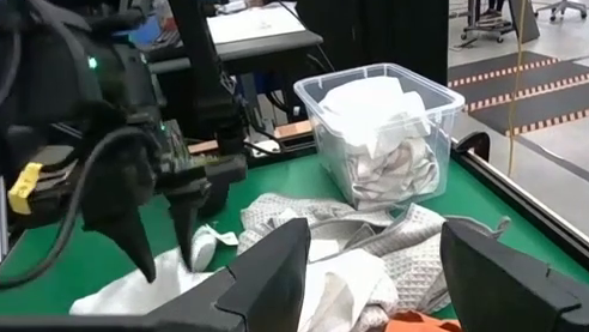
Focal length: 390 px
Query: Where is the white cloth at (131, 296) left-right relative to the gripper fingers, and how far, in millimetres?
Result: 240 mm left
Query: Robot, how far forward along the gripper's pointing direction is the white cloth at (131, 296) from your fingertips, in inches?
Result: 9.8 in
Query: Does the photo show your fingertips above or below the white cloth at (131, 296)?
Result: above
